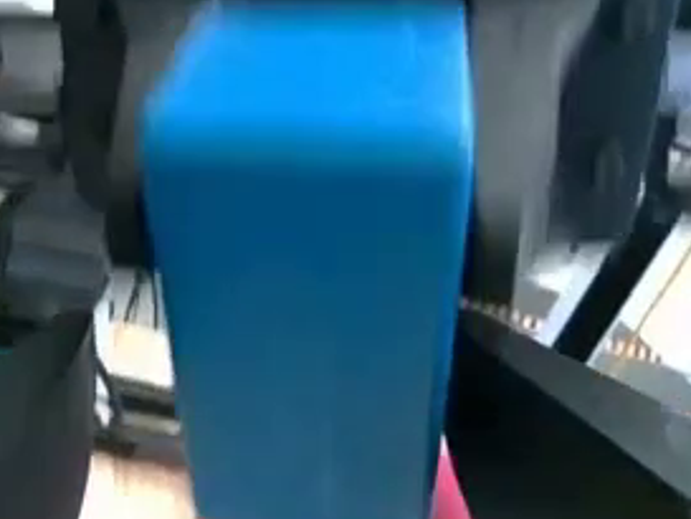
### How much distance separates the camera from pixel 201,218?
7.6cm.

### which is nearer, pixel 178,492 or pixel 436,345
Pixel 436,345.

### How big is the depth gap between pixel 634,18 and pixel 211,87?
4.8cm.

### Report the depth value at pixel 418,378.
8.8cm.

### Pixel 418,444 is how far from the camera?
9.4cm.

